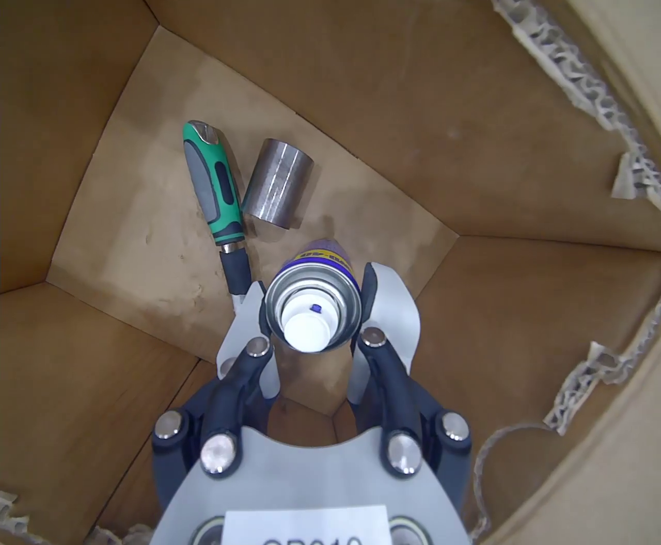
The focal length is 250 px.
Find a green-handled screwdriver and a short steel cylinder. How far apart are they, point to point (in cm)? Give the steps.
Green-handled screwdriver: at (215, 186), depth: about 18.0 cm
Short steel cylinder: at (279, 182), depth: about 18.1 cm
Gap across the image: about 4.6 cm
Depth gap = 18.1 - 18.0 = 0.1 cm
Distance = sqrt(gap across the image^2 + depth gap^2) = sqrt(4.6^2 + 0.1^2) = 4.6 cm
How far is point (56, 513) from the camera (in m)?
0.103
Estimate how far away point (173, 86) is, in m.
0.186
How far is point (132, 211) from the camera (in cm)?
20.4
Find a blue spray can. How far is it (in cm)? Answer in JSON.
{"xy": [315, 304], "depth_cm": 9.7}
